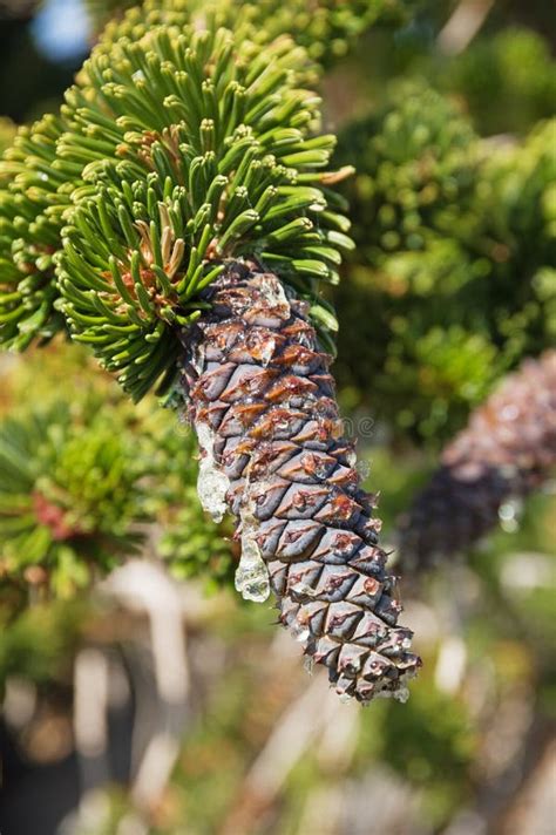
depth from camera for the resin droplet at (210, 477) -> Approx. 238 millimeters.
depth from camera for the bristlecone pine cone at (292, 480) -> Approx. 229 millimeters.
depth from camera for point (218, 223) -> Approx. 245 millimeters.
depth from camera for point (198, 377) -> Approx. 237 millimeters.
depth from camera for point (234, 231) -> Approx. 239 millimeters.
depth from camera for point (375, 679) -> Approx. 222 millimeters.
